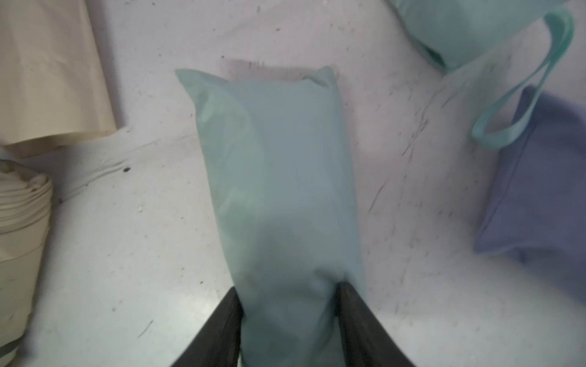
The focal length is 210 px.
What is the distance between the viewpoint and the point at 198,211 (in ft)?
0.416

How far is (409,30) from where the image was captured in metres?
0.107

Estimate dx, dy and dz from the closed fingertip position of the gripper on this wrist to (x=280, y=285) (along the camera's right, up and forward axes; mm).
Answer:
(-4, 10, -10)

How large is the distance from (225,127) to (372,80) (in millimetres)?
94

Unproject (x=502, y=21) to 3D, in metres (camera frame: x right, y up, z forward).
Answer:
(0.093, 0.065, 0.089)

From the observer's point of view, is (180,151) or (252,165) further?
(180,151)

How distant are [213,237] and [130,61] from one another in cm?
11.9

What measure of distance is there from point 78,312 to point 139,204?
0.072 meters

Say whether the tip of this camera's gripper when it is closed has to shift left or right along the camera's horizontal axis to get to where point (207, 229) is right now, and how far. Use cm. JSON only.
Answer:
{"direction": "left", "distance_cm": 5.1}

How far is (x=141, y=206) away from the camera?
0.128 metres

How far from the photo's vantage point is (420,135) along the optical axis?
4.86 inches

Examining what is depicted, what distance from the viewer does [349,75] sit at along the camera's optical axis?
0.418ft

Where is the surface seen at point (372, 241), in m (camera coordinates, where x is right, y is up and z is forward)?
(0.050, -0.033, 0.122)

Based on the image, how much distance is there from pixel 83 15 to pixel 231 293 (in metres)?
0.176

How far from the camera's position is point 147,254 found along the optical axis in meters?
0.127

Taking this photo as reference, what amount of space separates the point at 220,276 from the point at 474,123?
17.4 cm

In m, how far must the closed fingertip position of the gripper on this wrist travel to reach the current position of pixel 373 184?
0.076

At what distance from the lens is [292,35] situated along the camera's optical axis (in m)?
0.130

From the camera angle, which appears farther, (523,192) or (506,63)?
(506,63)

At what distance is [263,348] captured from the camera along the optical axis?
0.084m

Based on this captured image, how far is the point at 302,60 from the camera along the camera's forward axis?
129 millimetres

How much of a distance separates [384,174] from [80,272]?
0.196 metres

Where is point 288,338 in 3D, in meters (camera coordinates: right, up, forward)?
(0.000, -0.060, 0.084)

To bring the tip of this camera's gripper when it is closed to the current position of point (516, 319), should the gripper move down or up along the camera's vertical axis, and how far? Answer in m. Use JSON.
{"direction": "down", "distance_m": 0.022}
